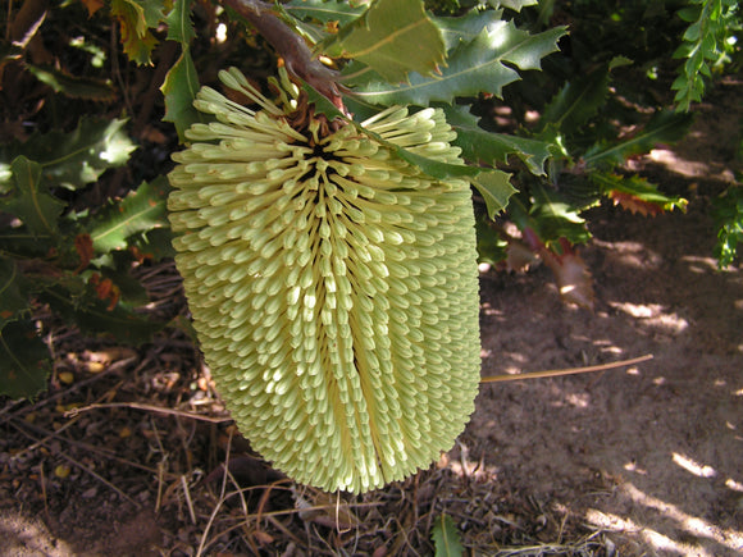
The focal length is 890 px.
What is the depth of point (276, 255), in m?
0.250
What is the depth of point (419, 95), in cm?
26.5
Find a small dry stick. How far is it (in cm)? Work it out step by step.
Location: (566, 370)
Opposite edges: (481, 382), (652, 357)
Size in pixels = √((652 − 481)² + (382 − 357)²) = 173 px
Physical size ≈ 7.3 cm
Depth = focal length × physical size / size in pixels = 890 × 7.3 / 173 = 37.6 cm
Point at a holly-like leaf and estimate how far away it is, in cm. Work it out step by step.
Location: (466, 68)
Opposite edges: (361, 99), (564, 32)
Size in pixels = √((564 − 361)² + (99 − 32)²) = 214 px
Physical size ≈ 6.5 cm
Depth = focal length × physical size / size in pixels = 890 × 6.5 / 214 = 27.0 cm
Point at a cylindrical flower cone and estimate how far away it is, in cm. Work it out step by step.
Location: (329, 283)
Opposite edges: (233, 68), (399, 479)
Size in pixels = √((399 − 233)² + (479 − 68)²) = 443 px
Physical size ≈ 12.8 cm
Depth = focal length × physical size / size in pixels = 890 × 12.8 / 443 = 25.7 cm
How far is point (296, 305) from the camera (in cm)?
25.1
